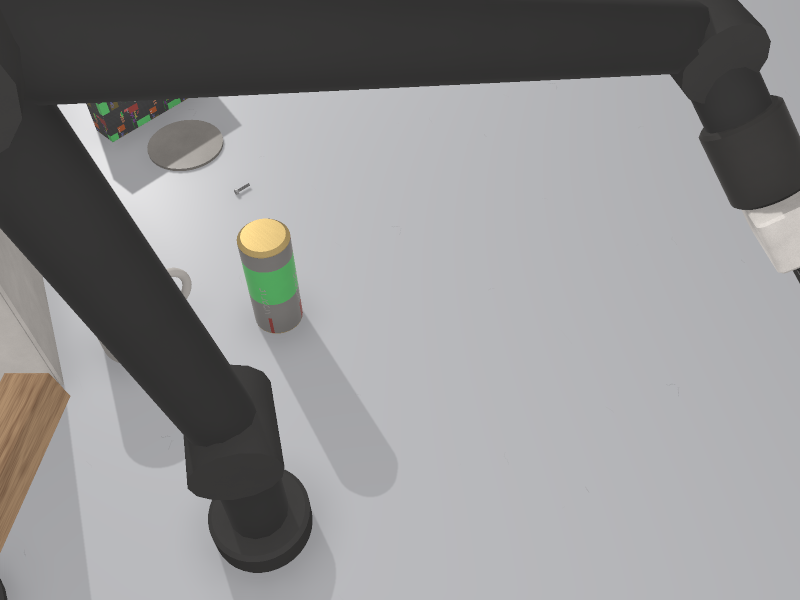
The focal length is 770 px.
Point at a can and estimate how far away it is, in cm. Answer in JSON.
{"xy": [270, 274], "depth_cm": 76.8}
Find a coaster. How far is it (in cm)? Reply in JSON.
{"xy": [185, 145], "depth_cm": 104.1}
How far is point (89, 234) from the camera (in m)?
0.366
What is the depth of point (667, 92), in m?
1.120
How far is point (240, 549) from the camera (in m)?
0.665
